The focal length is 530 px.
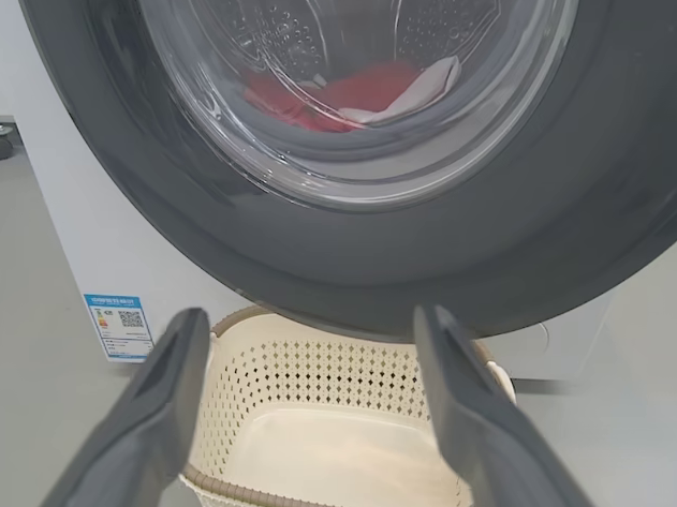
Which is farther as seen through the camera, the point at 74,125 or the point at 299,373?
the point at 299,373

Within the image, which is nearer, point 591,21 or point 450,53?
point 591,21

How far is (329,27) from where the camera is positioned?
448mm

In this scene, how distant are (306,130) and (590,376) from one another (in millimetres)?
479

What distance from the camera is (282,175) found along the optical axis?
0.433 metres

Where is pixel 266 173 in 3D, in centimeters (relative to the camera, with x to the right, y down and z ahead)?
(-5.8, -6.5, 42.8)

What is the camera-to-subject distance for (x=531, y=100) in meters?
0.391

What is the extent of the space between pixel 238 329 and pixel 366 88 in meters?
0.259

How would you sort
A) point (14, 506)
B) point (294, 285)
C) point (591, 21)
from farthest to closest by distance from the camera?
1. point (14, 506)
2. point (294, 285)
3. point (591, 21)

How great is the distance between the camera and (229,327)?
0.503 metres

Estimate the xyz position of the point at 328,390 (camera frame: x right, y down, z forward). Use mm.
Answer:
(-10, 154, 580)

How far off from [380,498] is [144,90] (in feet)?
1.409

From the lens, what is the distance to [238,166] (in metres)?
0.423

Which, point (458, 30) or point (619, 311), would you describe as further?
point (619, 311)

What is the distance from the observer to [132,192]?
1.388ft

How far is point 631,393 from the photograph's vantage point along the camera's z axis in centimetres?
64.6

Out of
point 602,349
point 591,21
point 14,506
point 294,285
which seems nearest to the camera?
point 591,21

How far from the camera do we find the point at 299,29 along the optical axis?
0.447 meters

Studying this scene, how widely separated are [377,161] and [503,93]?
113 millimetres

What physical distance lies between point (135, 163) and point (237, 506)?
0.275 meters

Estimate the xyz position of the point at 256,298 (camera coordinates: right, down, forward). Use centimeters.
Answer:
(-6.5, 3.7, 41.9)

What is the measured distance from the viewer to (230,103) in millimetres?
432

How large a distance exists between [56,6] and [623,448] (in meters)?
0.681
